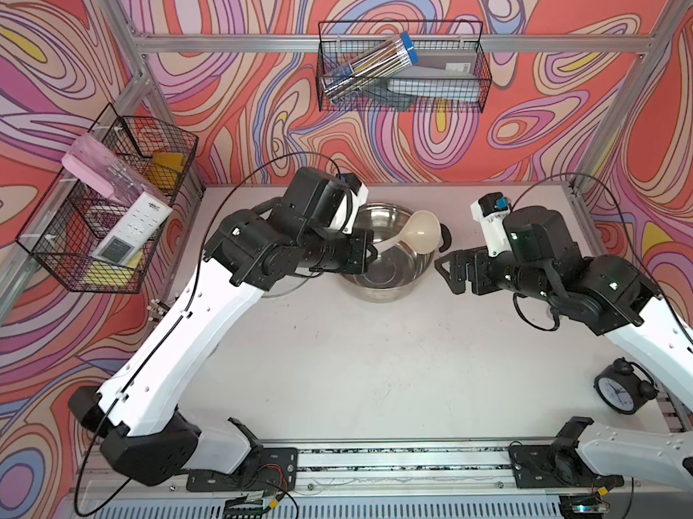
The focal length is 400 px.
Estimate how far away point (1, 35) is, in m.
0.602
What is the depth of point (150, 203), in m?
0.691
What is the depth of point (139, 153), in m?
0.902
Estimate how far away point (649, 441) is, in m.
0.542
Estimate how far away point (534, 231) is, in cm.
47.6
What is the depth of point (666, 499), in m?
0.725
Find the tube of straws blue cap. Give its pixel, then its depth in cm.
(396, 55), 78.9 cm
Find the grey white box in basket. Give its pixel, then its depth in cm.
(451, 73), 90.1 cm
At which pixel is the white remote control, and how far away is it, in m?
(138, 219), 0.692 m
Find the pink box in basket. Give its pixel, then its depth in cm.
(104, 167), 72.9 cm
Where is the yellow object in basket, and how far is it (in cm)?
(165, 168), 79.3 cm
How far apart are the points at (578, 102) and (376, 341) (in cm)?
81.8
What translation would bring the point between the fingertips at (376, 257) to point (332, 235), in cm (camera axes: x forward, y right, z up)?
-11.9, -6.1, 4.0
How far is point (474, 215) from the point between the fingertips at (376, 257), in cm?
17.1
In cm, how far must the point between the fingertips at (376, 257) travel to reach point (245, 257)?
28.3
